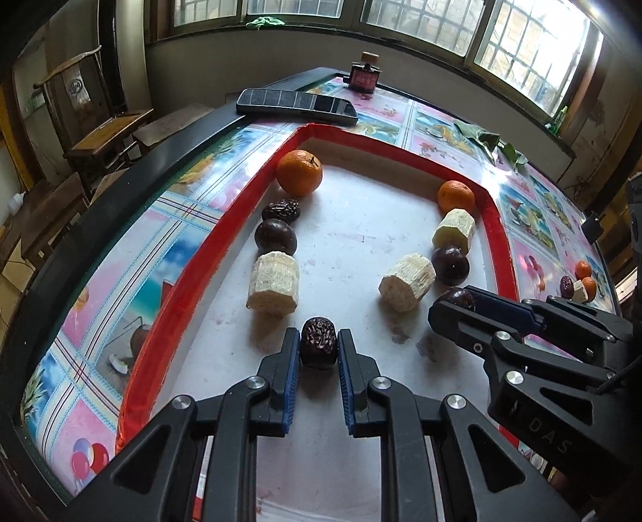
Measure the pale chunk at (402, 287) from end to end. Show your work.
Real size ≈ 3.6 cm
Edges: (388, 303), (429, 260)
Apparent size = √((429 − 388)² + (303 − 260)²) = 59 px
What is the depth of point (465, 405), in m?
0.061
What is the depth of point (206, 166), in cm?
20.5
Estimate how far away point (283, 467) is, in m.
0.093
